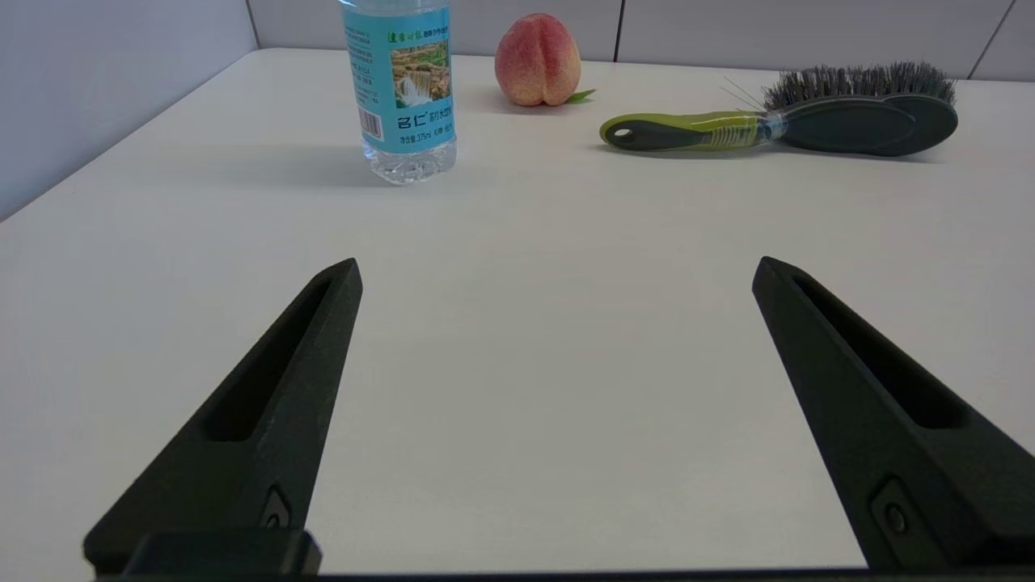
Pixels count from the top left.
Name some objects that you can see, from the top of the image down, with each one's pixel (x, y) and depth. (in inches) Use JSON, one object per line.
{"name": "clear plastic water bottle", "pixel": [399, 51], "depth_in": 11.9}
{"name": "pink peach", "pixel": [538, 60], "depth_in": 17.1}
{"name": "green and black hairbrush", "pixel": [900, 108], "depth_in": 15.6}

